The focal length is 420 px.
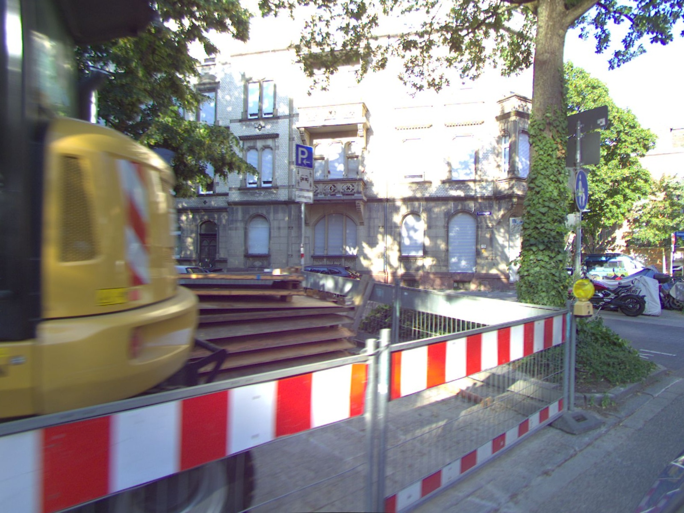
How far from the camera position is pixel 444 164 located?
21.0 meters

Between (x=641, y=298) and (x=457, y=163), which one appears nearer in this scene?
(x=641, y=298)

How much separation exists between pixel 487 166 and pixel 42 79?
68.4 feet

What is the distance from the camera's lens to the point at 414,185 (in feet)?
70.0

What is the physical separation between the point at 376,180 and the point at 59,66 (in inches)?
806

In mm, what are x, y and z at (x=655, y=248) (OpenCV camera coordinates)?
(36662, -913, 49329)

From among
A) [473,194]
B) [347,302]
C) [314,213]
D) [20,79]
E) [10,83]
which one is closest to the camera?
[10,83]

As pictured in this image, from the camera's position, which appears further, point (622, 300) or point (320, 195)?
point (320, 195)

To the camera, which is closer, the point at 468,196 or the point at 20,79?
the point at 20,79

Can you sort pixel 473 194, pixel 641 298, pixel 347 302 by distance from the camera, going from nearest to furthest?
pixel 347 302, pixel 641 298, pixel 473 194

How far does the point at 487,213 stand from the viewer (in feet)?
67.1

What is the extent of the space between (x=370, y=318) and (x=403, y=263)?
1395cm

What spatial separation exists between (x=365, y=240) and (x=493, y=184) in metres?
6.73

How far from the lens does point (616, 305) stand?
12.6 m

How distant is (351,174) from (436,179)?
14.5ft

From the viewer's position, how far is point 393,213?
2162 centimetres

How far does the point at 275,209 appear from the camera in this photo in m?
23.2

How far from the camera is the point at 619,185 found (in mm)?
28584

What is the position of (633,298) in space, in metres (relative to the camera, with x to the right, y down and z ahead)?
(8.46, 1.16, 12.27)

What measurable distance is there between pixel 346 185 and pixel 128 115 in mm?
19209

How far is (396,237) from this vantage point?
70.8 ft

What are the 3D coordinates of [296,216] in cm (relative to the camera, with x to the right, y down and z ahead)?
(-245, -208, 2281)

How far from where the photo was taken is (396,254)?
21.6 meters
